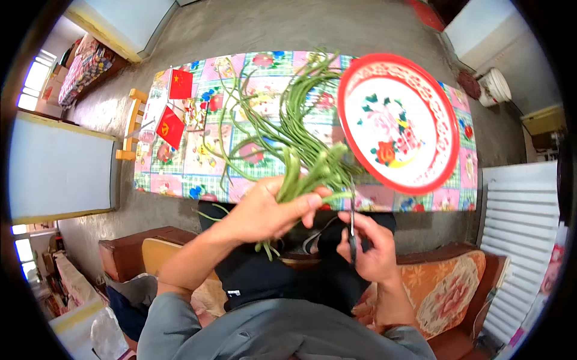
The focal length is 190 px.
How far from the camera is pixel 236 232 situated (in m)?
0.23

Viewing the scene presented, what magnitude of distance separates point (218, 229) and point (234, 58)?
20.38 inches

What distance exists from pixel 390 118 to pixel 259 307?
1.876ft

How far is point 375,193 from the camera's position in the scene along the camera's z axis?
45.2cm

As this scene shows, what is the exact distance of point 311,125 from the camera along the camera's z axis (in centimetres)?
45.8

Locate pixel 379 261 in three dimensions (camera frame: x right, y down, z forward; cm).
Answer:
(13.2, 12.3, 23.7)

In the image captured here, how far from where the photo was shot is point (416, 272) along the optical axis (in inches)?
21.67

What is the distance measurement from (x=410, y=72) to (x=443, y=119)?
161 mm

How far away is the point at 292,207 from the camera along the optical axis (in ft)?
0.73

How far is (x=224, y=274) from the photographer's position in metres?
0.49

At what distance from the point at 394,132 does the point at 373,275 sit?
380 mm

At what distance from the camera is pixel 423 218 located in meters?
0.90

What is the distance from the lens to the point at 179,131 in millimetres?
407

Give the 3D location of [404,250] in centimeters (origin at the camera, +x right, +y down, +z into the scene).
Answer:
(69.9, 43.1, 92.6)

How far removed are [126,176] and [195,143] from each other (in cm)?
110.3

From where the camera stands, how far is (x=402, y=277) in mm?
551

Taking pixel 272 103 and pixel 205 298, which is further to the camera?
pixel 205 298

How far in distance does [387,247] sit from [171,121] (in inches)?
20.53

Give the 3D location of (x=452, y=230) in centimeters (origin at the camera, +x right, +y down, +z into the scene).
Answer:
(113.8, 35.4, 89.6)
